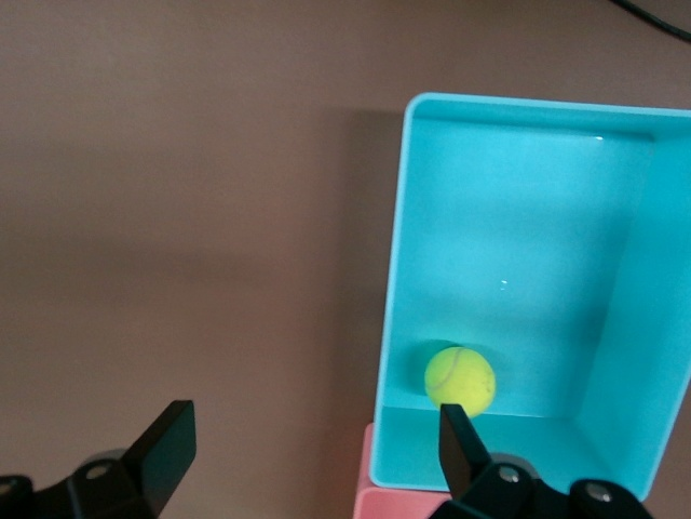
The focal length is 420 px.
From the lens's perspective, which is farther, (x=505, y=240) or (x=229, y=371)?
(x=229, y=371)

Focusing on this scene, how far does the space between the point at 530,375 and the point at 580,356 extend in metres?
0.054

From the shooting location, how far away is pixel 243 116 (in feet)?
1.209

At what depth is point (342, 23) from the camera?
1.134ft

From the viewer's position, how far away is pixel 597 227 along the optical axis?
0.392 metres

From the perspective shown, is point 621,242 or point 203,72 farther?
point 621,242

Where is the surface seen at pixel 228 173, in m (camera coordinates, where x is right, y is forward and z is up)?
(-0.110, 0.383, 0.080)

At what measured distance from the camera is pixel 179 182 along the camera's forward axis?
1.267ft

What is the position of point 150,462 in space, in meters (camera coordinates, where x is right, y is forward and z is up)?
(-0.055, 0.116, -0.056)

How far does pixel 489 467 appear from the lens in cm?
10.9

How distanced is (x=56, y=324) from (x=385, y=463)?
1.191 ft

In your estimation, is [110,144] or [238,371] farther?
[238,371]

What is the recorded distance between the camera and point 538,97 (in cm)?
35.8

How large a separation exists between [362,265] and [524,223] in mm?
158

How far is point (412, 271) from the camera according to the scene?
0.410 meters

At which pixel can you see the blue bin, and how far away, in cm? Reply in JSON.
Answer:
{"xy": [393, 271], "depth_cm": 30.4}

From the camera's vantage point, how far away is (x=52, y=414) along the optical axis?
463 millimetres

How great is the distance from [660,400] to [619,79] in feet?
0.890
